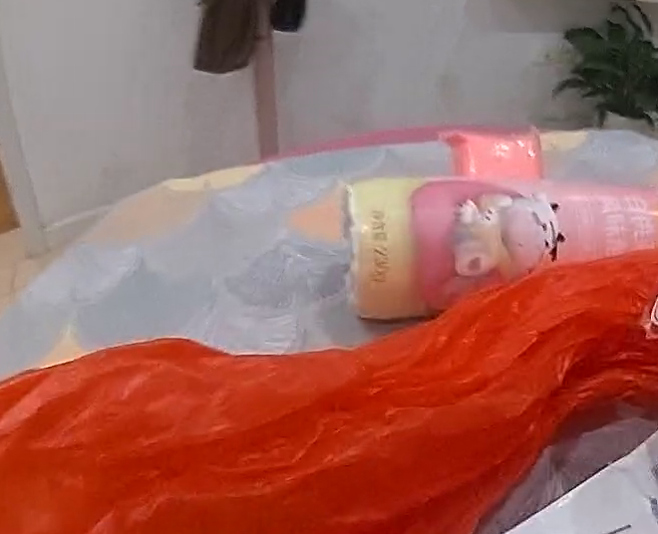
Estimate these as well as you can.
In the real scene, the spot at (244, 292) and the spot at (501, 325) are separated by 12.1cm, point to point.
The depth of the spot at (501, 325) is 16.6cm.
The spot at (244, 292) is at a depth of 25.4cm.
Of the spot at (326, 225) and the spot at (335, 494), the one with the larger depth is the spot at (326, 225).
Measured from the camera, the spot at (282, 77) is 168.5cm away.
